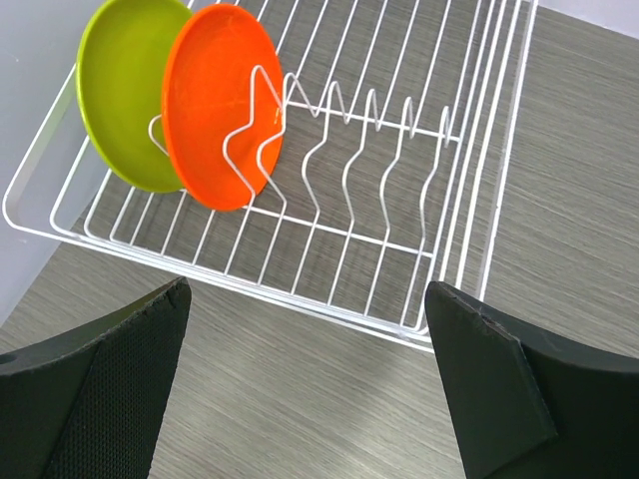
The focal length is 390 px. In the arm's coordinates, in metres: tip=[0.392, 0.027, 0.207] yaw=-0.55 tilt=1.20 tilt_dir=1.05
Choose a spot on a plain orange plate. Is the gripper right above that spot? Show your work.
Plain orange plate: at (215, 100)
Where the gripper would land: (326, 333)
Gap right in the picture ~ -0.078 m
Gap up in the picture ~ 0.160 m
Picture right, in the arm's axes = (cos(yaw), sin(yaw)) = (cos(-0.55), sin(-0.55)) = (0.853, -0.523)
Picture up, in the arm's axes = (-sin(yaw), cos(yaw)) = (0.523, 0.853)
Move = gap right * picture right + gap up * picture up = -0.078 * (0.853, -0.523) + 0.160 * (0.523, 0.853) = (0.017, 0.177) m
Goal = tip + move = (0.392, 0.027) + (0.017, 0.177) = (0.409, 0.204) m
Distance to move = sqrt(0.017**2 + 0.177**2) = 0.178 m
Lined up (within 0.02 m)? 0.178 >= 0.02, so no
